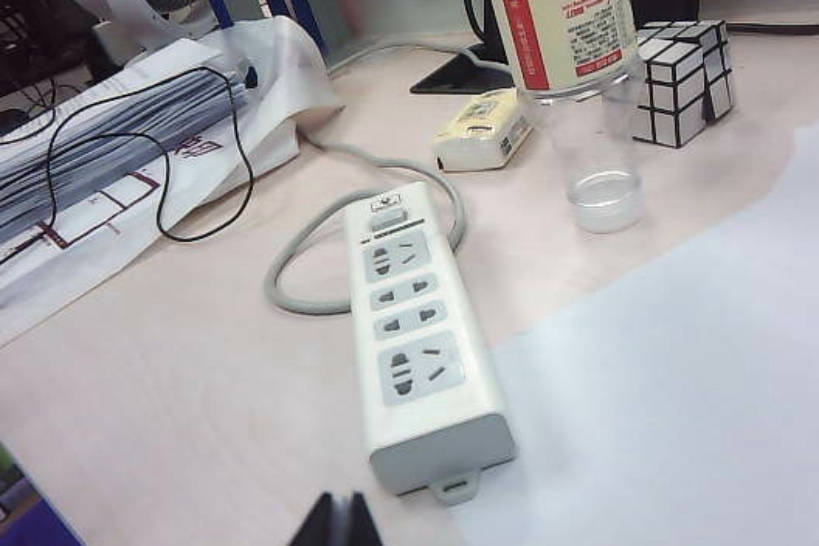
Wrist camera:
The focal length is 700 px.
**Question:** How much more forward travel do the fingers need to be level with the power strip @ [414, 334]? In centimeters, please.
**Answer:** 18.0

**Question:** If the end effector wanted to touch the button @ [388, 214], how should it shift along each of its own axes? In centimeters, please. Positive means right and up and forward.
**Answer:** (-0.7, -12.3, 28.6)

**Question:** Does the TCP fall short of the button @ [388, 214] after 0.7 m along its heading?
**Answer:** no

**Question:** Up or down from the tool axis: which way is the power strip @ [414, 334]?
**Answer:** down

